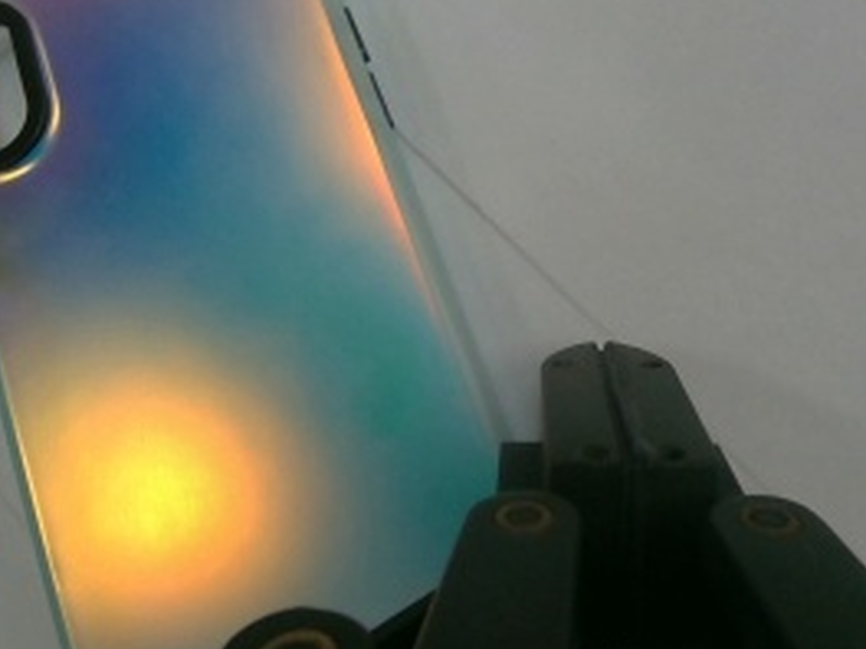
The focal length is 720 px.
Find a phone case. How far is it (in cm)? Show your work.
Pixel: (241, 388)
Edge pixels: (2, 390), (440, 276)
Size in pixels = √((440 − 2)² + (390 − 276)²) = 453 px
Real size ≈ 7.9 cm
Depth = focal length × real size ÷ size in pixels = 720 × 7.9 ÷ 453 = 12.6 cm
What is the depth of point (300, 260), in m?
0.12
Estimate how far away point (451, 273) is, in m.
0.12
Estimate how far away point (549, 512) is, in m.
0.07
